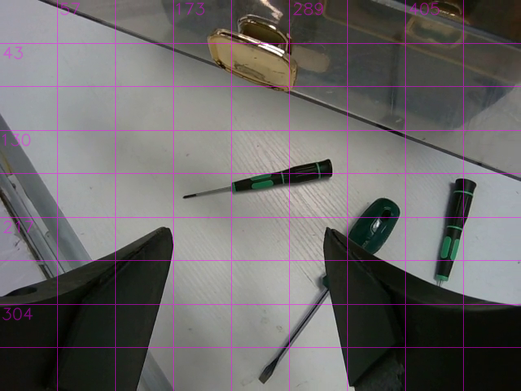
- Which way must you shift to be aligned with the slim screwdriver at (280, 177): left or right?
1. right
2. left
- 1
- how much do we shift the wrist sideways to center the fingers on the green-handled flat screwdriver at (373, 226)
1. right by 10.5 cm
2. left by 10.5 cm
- 1
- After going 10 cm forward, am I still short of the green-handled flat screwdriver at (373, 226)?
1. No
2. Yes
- 1
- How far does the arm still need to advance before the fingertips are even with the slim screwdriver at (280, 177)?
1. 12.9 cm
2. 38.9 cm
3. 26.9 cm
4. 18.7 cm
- 1
